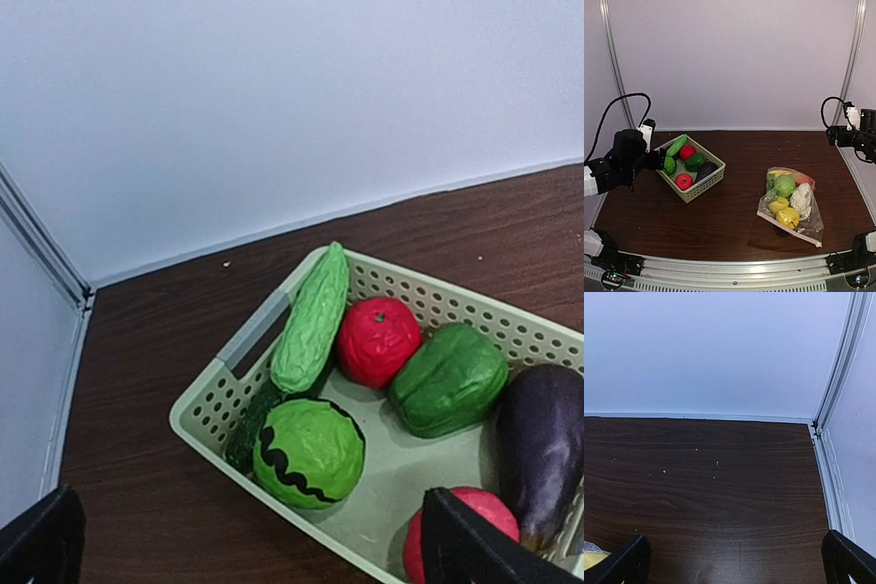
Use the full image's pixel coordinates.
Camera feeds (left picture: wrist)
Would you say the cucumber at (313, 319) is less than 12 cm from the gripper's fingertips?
no
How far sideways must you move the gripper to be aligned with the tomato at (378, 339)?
Just about 9.7 cm to the right.
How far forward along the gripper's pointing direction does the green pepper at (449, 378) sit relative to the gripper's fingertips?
15.6 cm or so.
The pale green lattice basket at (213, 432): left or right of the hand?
Hmm, left.
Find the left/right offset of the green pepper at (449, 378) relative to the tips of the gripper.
14.0 cm to the right to line up with the green pepper at (449, 378).
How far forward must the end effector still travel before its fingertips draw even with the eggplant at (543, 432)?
9.6 cm or so.
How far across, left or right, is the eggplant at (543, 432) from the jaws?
Something like 19.0 cm to the right.
